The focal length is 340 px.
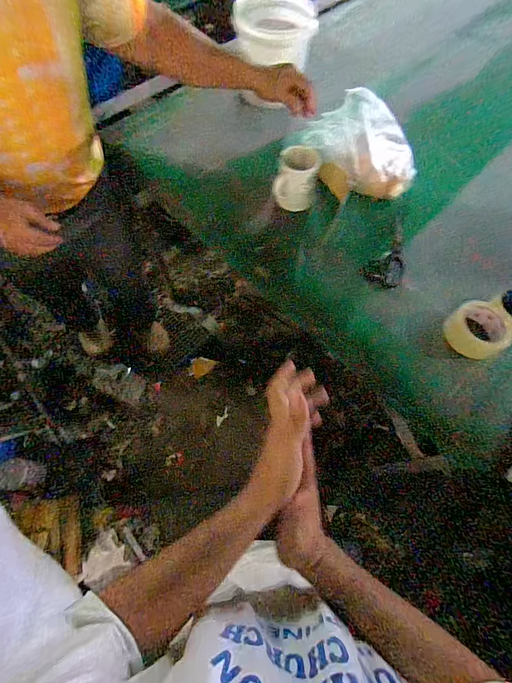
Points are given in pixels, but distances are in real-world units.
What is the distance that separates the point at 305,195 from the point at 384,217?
18.7 centimetres

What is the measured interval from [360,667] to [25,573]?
22.04 inches

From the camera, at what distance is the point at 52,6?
1.787ft

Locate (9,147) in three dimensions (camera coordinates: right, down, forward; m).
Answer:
(-0.449, -0.352, 0.609)

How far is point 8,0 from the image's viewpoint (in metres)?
0.501

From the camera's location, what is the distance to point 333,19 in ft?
4.286

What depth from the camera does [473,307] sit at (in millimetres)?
698

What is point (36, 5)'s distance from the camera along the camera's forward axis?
523 mm

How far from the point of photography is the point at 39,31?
0.545 m

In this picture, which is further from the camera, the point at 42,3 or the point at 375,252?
the point at 375,252

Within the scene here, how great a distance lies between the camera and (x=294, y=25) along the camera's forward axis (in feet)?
2.770

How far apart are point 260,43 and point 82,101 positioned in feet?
1.618

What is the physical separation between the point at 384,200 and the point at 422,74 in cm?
98.6

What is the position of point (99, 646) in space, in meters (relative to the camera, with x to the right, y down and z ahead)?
(-0.138, 0.269, 0.296)

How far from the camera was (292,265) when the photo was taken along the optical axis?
95.3 centimetres

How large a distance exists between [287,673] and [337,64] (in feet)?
6.055

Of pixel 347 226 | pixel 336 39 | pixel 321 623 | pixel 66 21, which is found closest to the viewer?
pixel 321 623

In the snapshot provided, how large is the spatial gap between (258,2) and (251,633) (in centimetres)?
121.0

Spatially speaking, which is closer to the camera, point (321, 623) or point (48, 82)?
point (321, 623)

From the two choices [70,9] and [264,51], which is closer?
[70,9]

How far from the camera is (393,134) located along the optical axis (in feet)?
2.514

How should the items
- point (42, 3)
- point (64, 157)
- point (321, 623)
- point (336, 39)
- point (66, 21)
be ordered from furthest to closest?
point (336, 39) → point (64, 157) → point (66, 21) → point (42, 3) → point (321, 623)

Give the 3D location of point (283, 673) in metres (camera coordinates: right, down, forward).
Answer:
(0.022, 0.271, 0.274)
